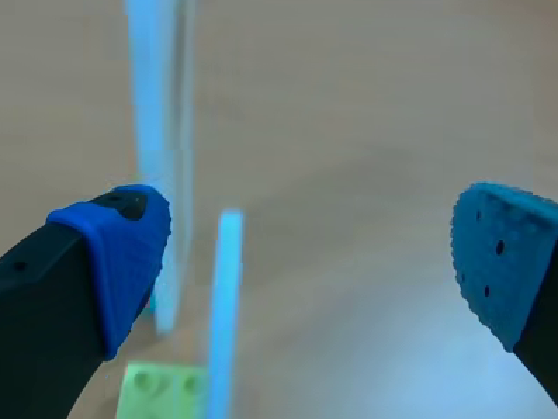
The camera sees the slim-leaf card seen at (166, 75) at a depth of thirteen centimetres.
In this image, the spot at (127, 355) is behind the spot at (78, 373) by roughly ten centimetres.
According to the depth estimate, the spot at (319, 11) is thirty-six centimetres from the camera.
